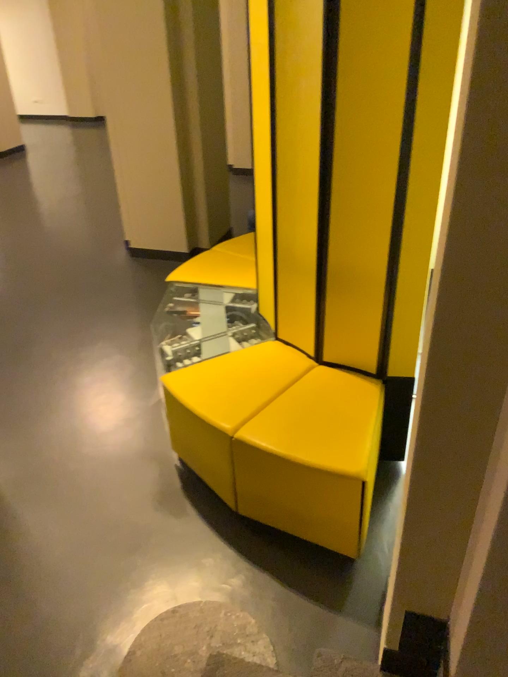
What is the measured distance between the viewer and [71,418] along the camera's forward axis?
2990 millimetres

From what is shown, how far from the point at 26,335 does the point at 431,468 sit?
3.28 meters

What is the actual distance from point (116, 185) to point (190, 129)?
0.74m

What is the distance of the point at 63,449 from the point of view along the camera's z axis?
2.78m

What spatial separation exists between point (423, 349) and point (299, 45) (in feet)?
4.74

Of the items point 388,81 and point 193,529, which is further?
point 193,529

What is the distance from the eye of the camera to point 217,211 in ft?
16.3

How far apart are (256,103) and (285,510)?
1605mm

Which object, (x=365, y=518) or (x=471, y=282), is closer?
(x=471, y=282)

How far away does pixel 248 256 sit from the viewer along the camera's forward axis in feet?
11.1

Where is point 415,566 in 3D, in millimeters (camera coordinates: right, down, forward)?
(343, 495, 1190)

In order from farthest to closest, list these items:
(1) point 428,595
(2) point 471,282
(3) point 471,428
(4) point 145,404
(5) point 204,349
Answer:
(4) point 145,404, (5) point 204,349, (1) point 428,595, (3) point 471,428, (2) point 471,282

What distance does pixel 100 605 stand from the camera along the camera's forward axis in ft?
6.69

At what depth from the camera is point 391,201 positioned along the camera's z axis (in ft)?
6.59

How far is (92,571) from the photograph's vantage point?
217 cm

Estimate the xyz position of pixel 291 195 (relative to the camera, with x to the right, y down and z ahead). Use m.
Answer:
(0.15, -0.54, 2.24)

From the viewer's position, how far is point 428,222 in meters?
2.02

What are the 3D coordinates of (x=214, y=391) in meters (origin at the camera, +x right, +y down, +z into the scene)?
(-0.16, 0.25, 2.32)

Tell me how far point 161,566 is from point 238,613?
0.43 meters

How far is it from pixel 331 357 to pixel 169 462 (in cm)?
92

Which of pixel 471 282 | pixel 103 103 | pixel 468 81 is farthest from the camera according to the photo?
pixel 103 103

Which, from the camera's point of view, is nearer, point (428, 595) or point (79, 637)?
point (428, 595)

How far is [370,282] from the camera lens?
2.20 metres
